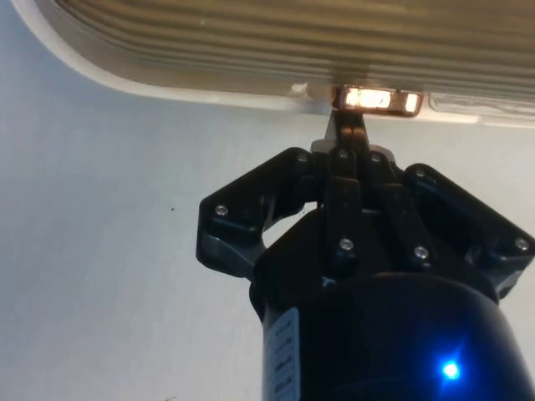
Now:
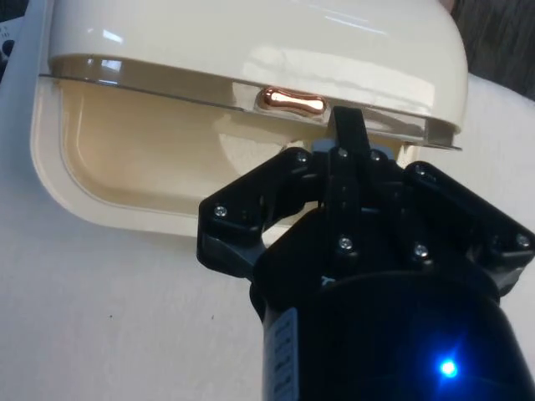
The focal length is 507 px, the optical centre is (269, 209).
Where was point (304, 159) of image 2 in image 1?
moved
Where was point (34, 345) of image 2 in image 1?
[78, 238]
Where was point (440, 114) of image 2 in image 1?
out of view
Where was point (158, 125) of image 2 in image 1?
out of view
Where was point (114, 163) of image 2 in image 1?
out of view
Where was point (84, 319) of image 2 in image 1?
[135, 209]
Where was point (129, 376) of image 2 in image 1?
[198, 275]
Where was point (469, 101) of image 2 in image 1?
out of view
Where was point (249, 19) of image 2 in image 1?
out of view
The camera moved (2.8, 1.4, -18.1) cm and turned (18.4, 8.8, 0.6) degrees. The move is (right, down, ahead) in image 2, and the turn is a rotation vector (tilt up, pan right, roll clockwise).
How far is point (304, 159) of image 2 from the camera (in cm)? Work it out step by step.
In image 1: it moved, so can't triangulate
Estimated depth ≈ 18.1 cm
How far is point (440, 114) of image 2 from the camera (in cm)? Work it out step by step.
In image 1: out of view, so can't triangulate
Estimated depth ≈ 37.5 cm
